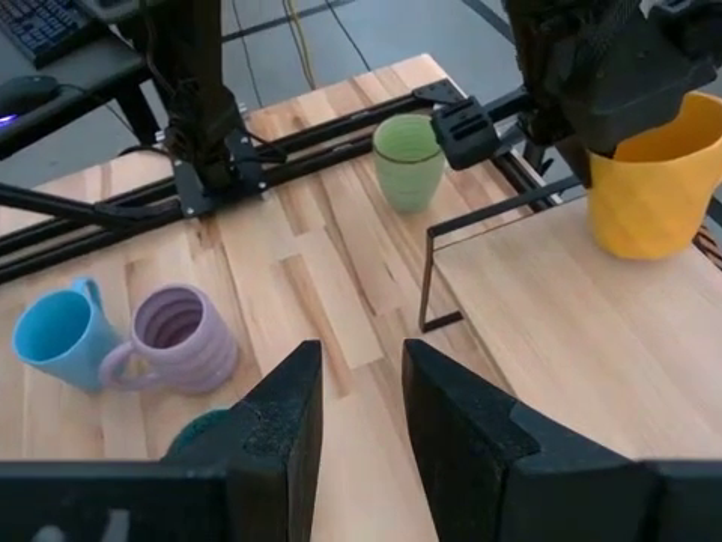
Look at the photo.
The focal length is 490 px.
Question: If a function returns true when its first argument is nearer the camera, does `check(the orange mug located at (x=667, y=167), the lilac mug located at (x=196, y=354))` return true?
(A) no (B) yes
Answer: (B)

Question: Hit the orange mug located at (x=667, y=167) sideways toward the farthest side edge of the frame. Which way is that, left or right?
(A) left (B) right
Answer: (A)

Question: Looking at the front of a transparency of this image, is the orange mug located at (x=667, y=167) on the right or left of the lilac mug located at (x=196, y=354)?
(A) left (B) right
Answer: (B)

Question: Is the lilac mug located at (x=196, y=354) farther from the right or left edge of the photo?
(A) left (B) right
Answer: (B)

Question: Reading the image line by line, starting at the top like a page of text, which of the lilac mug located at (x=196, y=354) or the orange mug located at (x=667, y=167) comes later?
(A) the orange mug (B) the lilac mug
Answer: (B)

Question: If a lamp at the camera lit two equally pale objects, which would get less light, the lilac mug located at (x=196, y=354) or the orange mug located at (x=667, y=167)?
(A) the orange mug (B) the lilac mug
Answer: (B)

